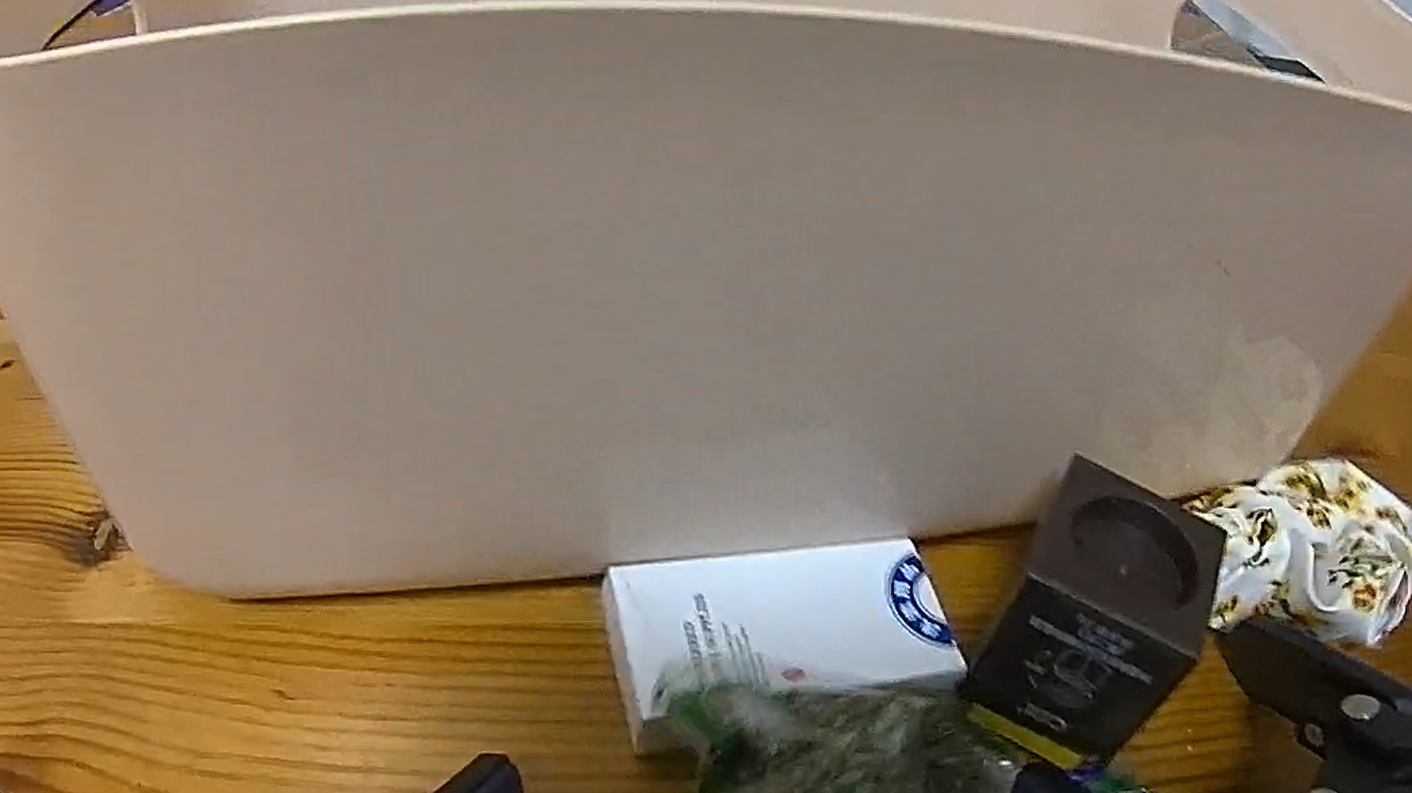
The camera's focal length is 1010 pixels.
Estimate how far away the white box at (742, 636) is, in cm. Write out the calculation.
Physical size ≈ 5.9 cm
Endpoints: (614, 665), (933, 593)
Size in pixels = √((933 − 614)² + (665 − 593)²) = 327 px
Distance = focal length × physical size ÷ size in pixels = 1010 × 5.9 ÷ 327 = 18.2 cm
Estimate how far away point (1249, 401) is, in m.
0.194
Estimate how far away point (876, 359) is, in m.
0.150
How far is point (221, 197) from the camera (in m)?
0.100
